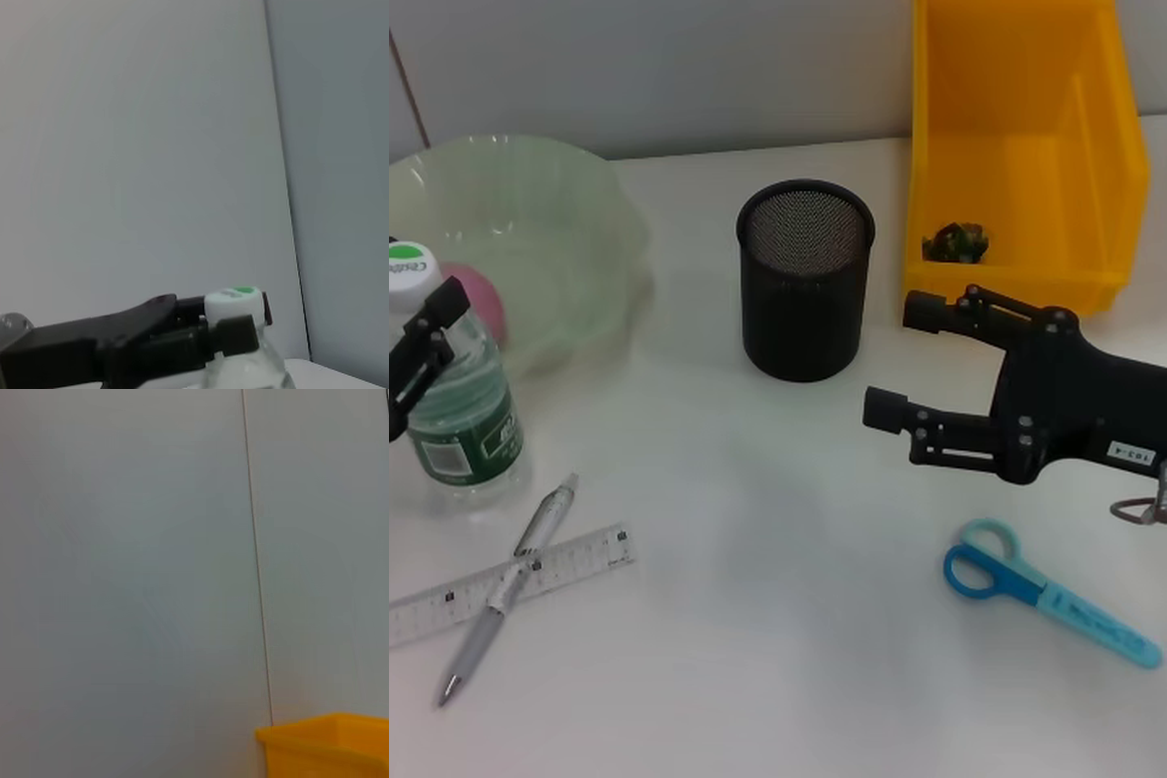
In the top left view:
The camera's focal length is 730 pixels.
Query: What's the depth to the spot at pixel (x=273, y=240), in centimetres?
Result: I'd say 93.9 centimetres.
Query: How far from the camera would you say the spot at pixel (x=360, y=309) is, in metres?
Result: Maybe 0.835 metres.
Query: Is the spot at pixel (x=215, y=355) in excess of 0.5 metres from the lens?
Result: Nope.
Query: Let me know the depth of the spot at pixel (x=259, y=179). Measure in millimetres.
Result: I'd say 930 millimetres.
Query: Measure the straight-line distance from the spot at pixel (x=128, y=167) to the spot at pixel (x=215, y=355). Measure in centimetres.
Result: That's roughly 48.5 centimetres.
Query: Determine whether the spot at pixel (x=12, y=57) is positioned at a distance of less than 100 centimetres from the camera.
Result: Yep.
